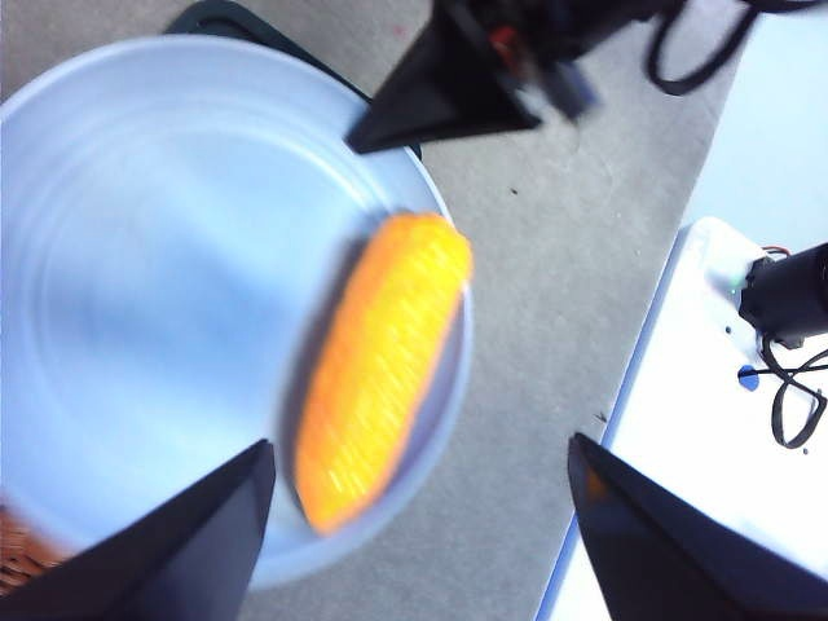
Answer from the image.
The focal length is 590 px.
Tell me the distance from the viewpoint to the plate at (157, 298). A rough figure will do. Reply in plain English.
It's about 23 cm away.
Tell me the horizontal and vertical moves to align the end effector with the basket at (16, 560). A rough figure will do. Reply in plain English.
Go 16 cm to the left and 10 cm down.
If the hand keeps moving straight where it points, how far until the fingertips are level with the basket? A rough figure will do. Reply in plain English.
Approx. 7 cm.
gripper has to go right for the plate? (Y/N)
N
how far till the fingertips are even with the corn
A rough figure will do. Reply in plain English.
Estimated 12 cm.
